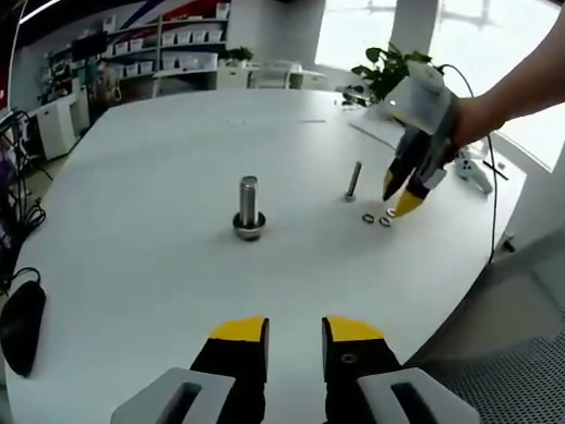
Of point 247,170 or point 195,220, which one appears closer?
point 195,220

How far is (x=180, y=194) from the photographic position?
1.002 feet

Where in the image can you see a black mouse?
[14, 324]

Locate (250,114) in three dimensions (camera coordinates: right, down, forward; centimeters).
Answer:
(-9.7, -28.9, 64.2)

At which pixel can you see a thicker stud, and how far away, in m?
(245, 207), 0.232 m

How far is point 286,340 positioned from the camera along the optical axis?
0.167 m

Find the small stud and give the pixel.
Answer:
(352,181)

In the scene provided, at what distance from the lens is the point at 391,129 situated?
73.6 centimetres

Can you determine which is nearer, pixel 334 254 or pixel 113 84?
pixel 334 254

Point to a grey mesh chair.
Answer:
(524,353)

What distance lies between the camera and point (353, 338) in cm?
8.4

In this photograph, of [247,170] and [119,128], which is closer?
[247,170]

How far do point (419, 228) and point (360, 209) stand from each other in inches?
3.81

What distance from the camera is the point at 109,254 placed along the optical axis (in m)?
0.207

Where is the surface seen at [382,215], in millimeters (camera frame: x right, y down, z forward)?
(145, 4, 316)

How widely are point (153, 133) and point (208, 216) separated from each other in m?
0.374

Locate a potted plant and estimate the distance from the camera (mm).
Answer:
[393, 67], 764 mm

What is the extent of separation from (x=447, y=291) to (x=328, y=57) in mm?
4954

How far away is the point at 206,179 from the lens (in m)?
0.343

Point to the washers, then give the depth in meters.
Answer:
(368, 218), 0.305 meters

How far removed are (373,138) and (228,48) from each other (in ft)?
16.581

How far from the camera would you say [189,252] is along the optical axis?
22.9 cm

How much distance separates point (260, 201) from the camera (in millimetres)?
310
